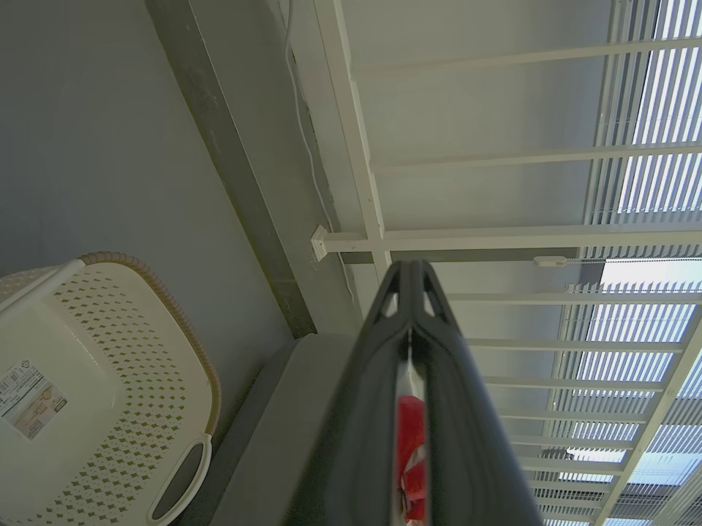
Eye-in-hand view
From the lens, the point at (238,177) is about 73 centimetres away.
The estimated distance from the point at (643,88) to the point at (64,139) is 100 centimetres.
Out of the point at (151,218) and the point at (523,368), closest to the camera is the point at (151,218).
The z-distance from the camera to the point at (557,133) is 85 centimetres.
